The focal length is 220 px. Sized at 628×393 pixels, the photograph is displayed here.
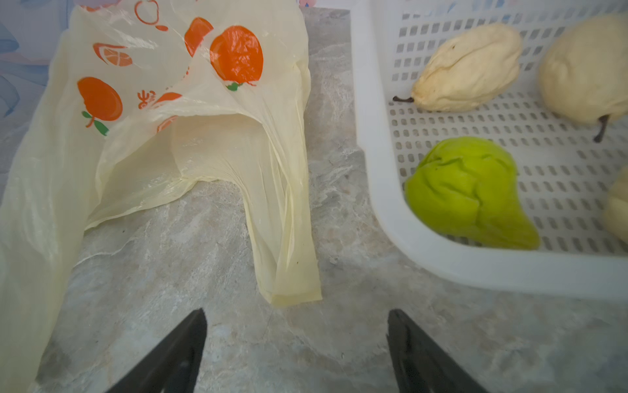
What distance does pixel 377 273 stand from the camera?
18.3cm

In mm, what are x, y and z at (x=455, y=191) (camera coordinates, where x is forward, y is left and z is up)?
(143, -102, 3)

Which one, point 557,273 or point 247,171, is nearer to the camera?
point 557,273

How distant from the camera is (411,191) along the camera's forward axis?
170 millimetres

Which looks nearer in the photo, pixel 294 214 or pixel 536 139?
pixel 294 214

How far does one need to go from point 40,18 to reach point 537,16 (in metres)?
0.79

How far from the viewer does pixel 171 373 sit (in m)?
0.08

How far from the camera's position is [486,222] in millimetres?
145

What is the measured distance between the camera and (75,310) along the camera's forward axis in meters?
0.20

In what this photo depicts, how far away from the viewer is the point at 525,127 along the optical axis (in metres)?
0.23

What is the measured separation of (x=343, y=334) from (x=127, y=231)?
0.24m

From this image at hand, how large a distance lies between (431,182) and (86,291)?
314mm

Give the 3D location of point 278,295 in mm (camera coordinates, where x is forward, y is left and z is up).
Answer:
(183, 18, -76)

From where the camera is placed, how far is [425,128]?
9.56 inches

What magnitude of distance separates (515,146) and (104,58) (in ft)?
1.34

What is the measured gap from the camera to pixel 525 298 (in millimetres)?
162

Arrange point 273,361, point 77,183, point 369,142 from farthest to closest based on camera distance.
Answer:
point 77,183, point 273,361, point 369,142

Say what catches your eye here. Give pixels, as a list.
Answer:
- flat handle strip (294, 265)
